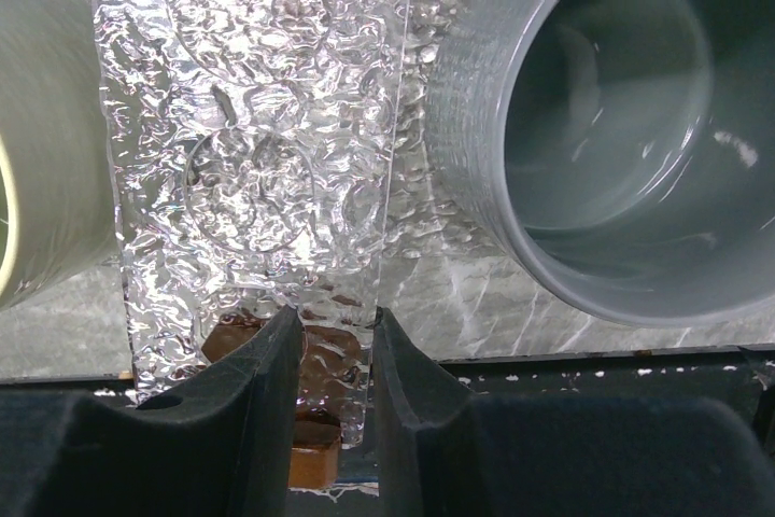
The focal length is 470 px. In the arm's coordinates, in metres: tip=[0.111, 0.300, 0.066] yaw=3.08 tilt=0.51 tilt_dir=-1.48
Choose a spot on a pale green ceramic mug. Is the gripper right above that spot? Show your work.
Pale green ceramic mug: at (25, 75)
Spot straight below the gripper: (337, 313)
Error right in the picture ~ -0.069 m
Error up in the picture ~ 0.072 m
Picture right, in the arm's axes = (cos(yaw), sin(yaw)) = (cos(3.08), sin(3.08)) = (-0.998, 0.062)
Picture up, in the arm's axes = (-sin(yaw), cos(yaw)) = (-0.062, -0.998)
Move = error right * picture right + error up * picture up = -0.069 * (-0.998, 0.062) + 0.072 * (-0.062, -0.998) = (0.064, -0.076) m
New position = tip + move = (0.111, 0.300) + (0.064, -0.076) = (0.175, 0.224) m
Distance to move = sqrt(0.064**2 + (-0.076)**2) = 0.099 m
Lined up (within 0.02 m)? 0.099 >= 0.02, so no
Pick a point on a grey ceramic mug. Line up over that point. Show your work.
Grey ceramic mug: at (614, 117)
Spot straight below the gripper: (337, 313)
Error right in the picture ~ 0.099 m
Error up in the picture ~ 0.057 m
Picture right, in the arm's axes = (cos(yaw), sin(yaw)) = (cos(3.08), sin(3.08)) = (-0.998, 0.062)
Picture up, in the arm's axes = (-sin(yaw), cos(yaw)) = (-0.062, -0.998)
Move = error right * picture right + error up * picture up = 0.099 * (-0.998, 0.062) + 0.057 * (-0.062, -0.998) = (-0.102, -0.051) m
New position = tip + move = (0.111, 0.300) + (-0.102, -0.051) = (0.009, 0.249) m
Distance to move = sqrt((-0.102)**2 + (-0.051)**2) = 0.114 m
Lined up already (within 0.02 m)? 0.114 >= 0.02, so no
